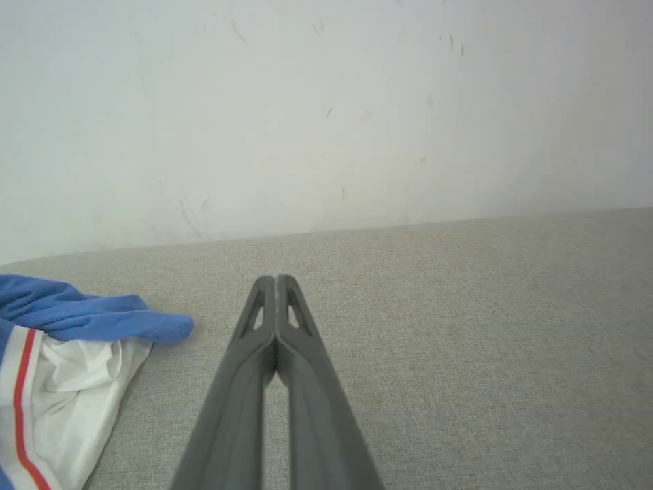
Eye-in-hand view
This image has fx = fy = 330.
**what's the real distance pixel (47,394) to pixel (283,173)
Options: 30.5 inches | 15.5 inches**
15.5 inches

**Going by depth from the camera, is pixel (283,173) the nearer one relative to pixel (262,263)?
Options: No | Yes**
No

**Quick one: pixel (47,394) nearer the lens than pixel (57,284)?
Options: Yes | No**
Yes

**So which is further, pixel (607,56) or pixel (26,84)?
Options: pixel (26,84) | pixel (607,56)**
pixel (607,56)

**Give me the depth of pixel (348,109).
Options: 18.7 inches | 11.5 inches**
18.7 inches

**How far are pixel (57,284) and pixel (26,84) from each other?
Options: 12.8 inches | 22.1 inches | 7.4 inches | 38.0 inches**
12.8 inches

